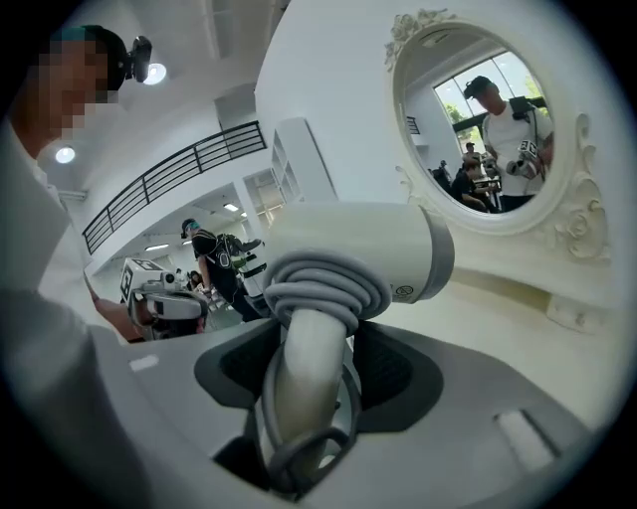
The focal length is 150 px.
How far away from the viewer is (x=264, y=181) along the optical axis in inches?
147.91

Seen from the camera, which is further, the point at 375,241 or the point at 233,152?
the point at 233,152

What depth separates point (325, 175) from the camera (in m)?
1.135

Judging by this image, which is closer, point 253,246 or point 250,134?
point 253,246

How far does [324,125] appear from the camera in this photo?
2.770 ft

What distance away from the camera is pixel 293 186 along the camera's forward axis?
1371 millimetres

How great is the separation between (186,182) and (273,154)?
2804 millimetres

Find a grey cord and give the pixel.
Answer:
(323, 283)

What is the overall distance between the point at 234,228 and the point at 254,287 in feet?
14.306

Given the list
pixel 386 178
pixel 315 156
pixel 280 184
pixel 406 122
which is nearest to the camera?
pixel 406 122

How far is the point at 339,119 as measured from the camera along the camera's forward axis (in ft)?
2.259

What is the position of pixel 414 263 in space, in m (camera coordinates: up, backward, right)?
(-0.007, -0.077, 0.056)

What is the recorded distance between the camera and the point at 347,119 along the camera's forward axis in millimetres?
635

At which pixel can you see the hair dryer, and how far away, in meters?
[368, 254], 0.080 meters

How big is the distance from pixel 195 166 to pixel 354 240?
4.336m

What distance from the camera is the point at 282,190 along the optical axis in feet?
5.810

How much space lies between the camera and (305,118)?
102.0 cm

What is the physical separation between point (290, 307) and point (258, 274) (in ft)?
8.006

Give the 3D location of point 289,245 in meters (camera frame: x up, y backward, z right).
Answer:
(0.004, -0.088, -0.017)
